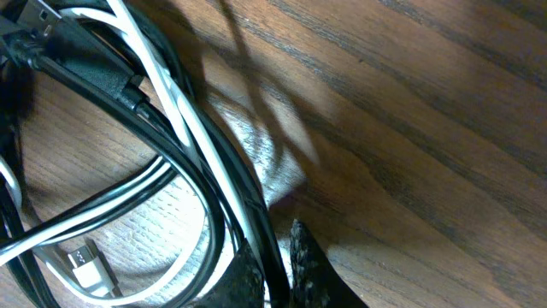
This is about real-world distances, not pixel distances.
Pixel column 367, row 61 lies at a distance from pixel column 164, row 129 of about 7cm.
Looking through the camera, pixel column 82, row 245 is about 12cm away.
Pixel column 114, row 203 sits 10cm from the camera.
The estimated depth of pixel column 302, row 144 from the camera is 9cm.
